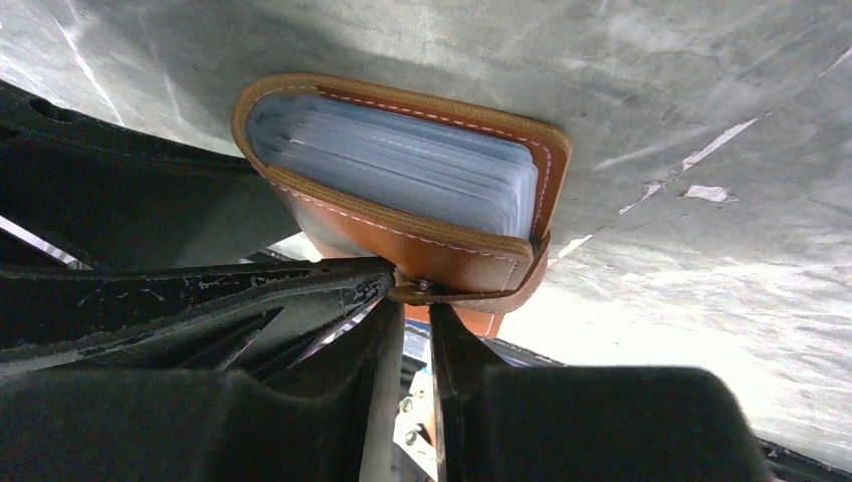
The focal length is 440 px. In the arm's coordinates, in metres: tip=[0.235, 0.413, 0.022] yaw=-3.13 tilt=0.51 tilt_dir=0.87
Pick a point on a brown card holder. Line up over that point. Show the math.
Brown card holder: at (480, 268)
Going straight down, the gripper lands at: (442, 226)
Gap right in the image ≈ 0.018 m
Gap up in the image ≈ 0.049 m (measured in the arm's xy plane; from this camera angle, the point appears below the landing spot)
Image right, in the arm's axes = (cos(yaw), sin(yaw)) = (cos(-3.13), sin(-3.13)) = (-1.000, -0.012)
Image up, in the arm's axes = (-sin(yaw), cos(yaw)) = (0.012, -1.000)
Move = gap right · image right + gap up · image up = 0.018 · (-1.000, -0.012) + 0.049 · (0.012, -1.000) = (-0.017, -0.049) m
New position = tip + move = (0.235, 0.413) + (-0.017, -0.049) = (0.218, 0.364) m
Length of the move = √((-0.017)² + (-0.049)²) = 0.052 m
Lined up before the move (within 0.02 m)? 0.052 ≥ 0.02, so no
